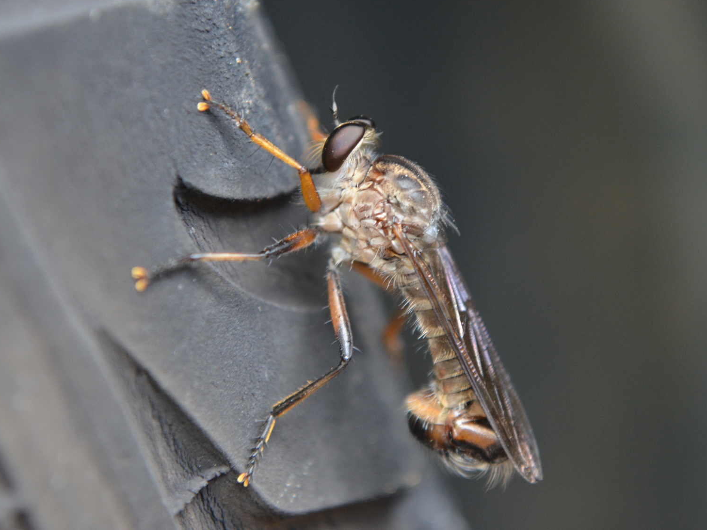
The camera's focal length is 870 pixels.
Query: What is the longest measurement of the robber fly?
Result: 20 mm
